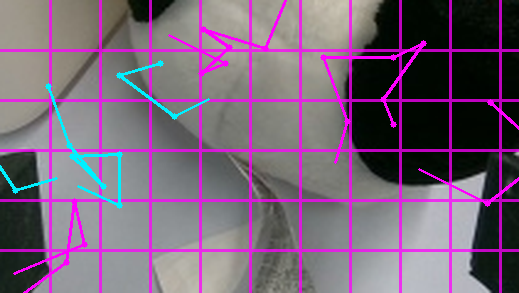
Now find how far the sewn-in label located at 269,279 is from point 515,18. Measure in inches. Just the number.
5.0

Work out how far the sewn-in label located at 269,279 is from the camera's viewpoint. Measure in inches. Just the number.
7.9

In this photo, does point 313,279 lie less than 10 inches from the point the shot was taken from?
yes

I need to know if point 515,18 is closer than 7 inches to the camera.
yes

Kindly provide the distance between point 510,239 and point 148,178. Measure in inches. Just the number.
5.9

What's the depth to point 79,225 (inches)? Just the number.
7.9

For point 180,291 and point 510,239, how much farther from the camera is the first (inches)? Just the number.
4.1

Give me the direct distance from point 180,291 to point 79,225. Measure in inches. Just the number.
1.9

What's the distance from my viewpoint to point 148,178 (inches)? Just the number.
8.4

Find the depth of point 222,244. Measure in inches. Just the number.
8.1

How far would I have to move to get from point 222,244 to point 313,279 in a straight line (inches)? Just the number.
1.4

